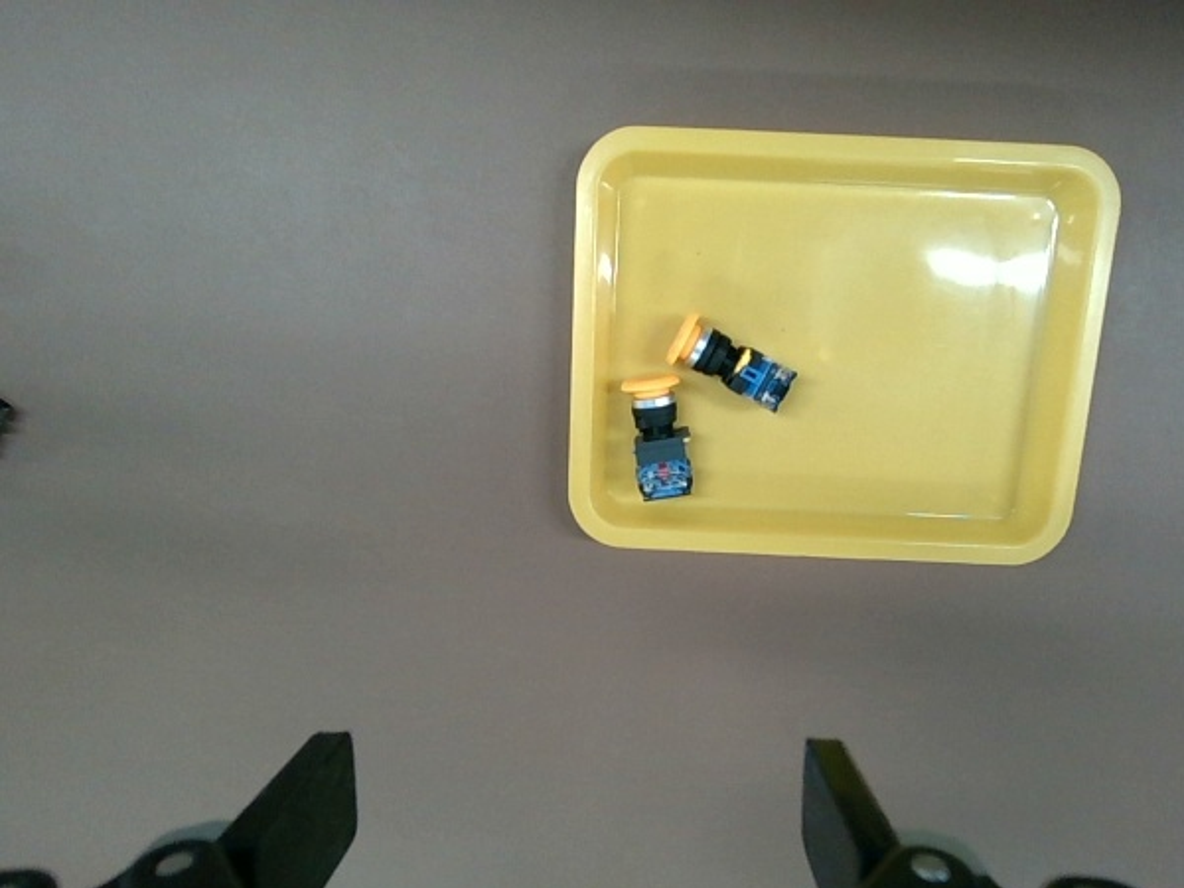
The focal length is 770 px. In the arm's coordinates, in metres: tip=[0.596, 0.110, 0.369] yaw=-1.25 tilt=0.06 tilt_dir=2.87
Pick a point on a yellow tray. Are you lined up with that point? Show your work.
Yellow tray: pixel (928, 277)
Spot straight below the gripper: (633, 474)
Offset right in the image ≈ 0.195 m
Offset up in the image ≈ 0.131 m
Image right, in the arm's axes = (cos(yaw), sin(yaw)) = (cos(-1.25), sin(-1.25)) = (0.315, -0.949)
Image up, in the arm's axes = (-sin(yaw), cos(yaw)) = (0.949, 0.315)
Move = offset right * image right + offset up * image up = 0.195 * (0.315, -0.949) + 0.131 * (0.949, 0.315) = (0.186, -0.144) m
Goal = tip + move = (0.596, 0.110) + (0.186, -0.144) = (0.782, -0.034) m
Distance to move = sqrt(0.186^2 + (-0.144)^2) = 0.235 m
Lined up (within 0.02 m)? 0.235 >= 0.02, so no
